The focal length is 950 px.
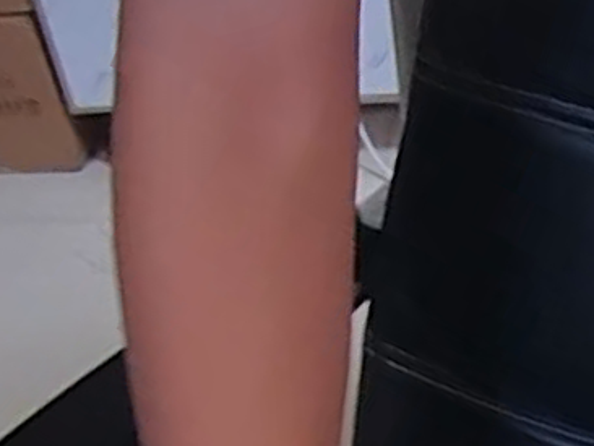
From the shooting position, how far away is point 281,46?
0.932 ft

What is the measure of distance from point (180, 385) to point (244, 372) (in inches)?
0.79

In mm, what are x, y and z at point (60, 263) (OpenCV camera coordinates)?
(-411, 72, 1691)

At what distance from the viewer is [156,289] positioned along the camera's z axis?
29.8 cm

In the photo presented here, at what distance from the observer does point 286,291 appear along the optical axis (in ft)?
1.00

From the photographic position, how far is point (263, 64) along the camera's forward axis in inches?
11.14

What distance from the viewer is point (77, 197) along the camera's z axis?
69.10 inches

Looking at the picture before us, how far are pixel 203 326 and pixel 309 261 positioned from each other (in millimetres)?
41

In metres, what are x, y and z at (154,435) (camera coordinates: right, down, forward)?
(-0.046, 0.070, 0.314)

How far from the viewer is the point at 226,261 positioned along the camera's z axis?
294 millimetres

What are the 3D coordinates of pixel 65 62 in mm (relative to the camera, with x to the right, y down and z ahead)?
(-376, -262, 1589)

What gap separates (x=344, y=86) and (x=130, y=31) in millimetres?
69

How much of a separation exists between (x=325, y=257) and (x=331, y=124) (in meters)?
0.04

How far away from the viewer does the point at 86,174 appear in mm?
1791

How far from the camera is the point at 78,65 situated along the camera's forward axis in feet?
5.29

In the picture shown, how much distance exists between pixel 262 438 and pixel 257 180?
8.4 centimetres

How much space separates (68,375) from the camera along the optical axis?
1719 mm
